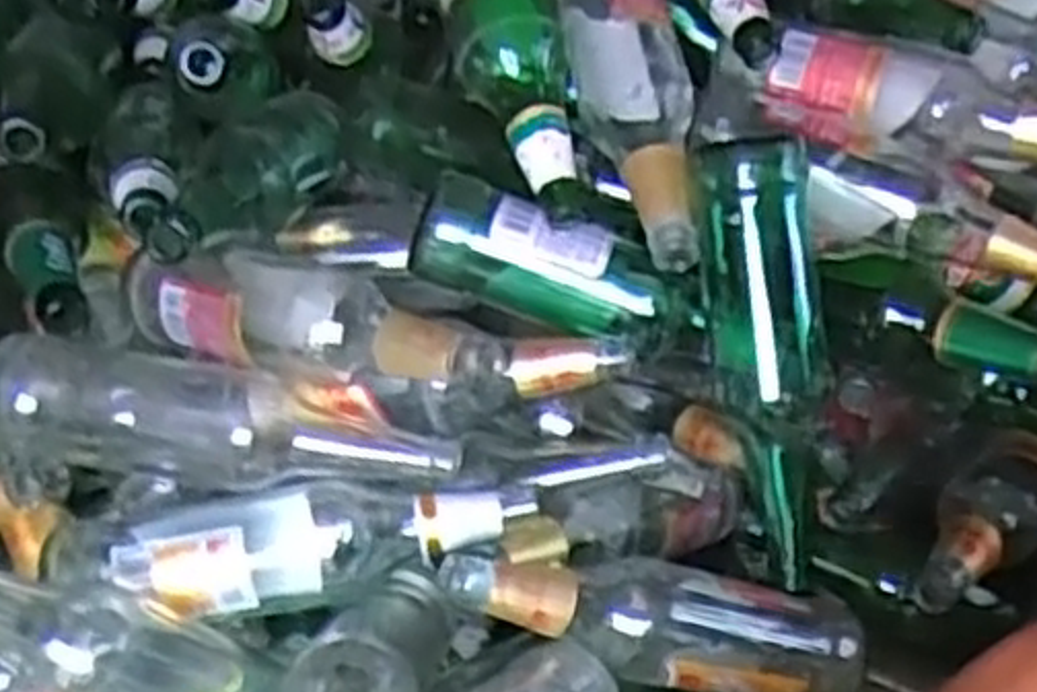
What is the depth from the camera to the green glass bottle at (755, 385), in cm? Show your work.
Edge pixels: (746, 136), (797, 591)
True size across the view: about 27.1 cm
Apparent size = sqrt((797 - 746)^2 + (591 - 136)^2) = 458 px
Focal length: about 1330 px
Distance from the camera = focal length * true size / apparent size = 1330 * 27.1 / 458 = 78.7 cm
